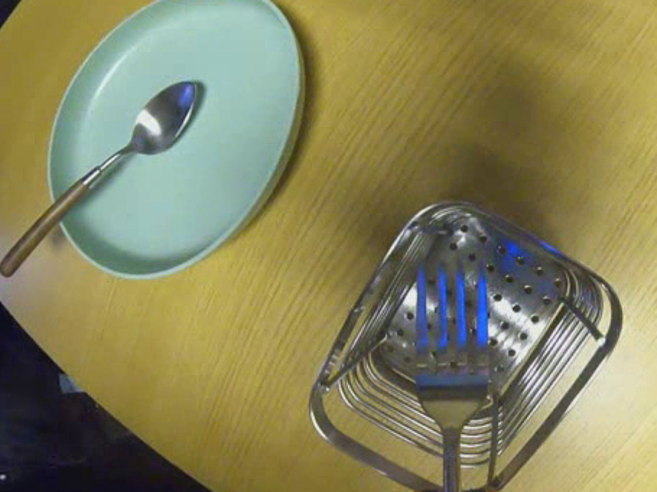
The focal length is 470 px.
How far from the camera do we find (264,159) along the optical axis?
0.26m

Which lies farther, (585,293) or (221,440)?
(221,440)

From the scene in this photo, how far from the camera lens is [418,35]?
24.1 cm

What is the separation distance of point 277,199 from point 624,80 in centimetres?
20.2

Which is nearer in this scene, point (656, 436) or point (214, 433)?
point (656, 436)

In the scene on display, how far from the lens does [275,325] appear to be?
26.8 centimetres

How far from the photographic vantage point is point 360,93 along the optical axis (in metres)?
0.25

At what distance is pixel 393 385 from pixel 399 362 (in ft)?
0.05

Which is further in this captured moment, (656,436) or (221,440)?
(221,440)

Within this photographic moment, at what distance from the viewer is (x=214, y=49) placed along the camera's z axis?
28.0 centimetres

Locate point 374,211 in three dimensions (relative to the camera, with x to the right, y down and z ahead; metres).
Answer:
(0.023, -0.021, 0.247)

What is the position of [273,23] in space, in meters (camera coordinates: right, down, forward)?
(-0.043, -0.154, 0.258)

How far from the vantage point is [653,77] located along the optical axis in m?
0.19

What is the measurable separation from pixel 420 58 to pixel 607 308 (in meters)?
0.18

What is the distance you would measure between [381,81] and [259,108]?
0.07 meters

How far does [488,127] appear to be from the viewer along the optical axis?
0.742 feet

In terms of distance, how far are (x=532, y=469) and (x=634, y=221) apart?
0.17 meters

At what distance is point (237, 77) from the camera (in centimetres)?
27.3

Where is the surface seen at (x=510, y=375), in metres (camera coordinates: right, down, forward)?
(0.083, 0.069, 0.200)

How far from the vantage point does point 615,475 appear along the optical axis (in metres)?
0.20

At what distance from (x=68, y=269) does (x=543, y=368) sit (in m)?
0.35

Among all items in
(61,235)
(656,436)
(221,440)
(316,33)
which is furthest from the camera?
(61,235)

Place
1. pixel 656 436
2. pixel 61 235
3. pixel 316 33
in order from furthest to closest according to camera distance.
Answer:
1. pixel 61 235
2. pixel 316 33
3. pixel 656 436
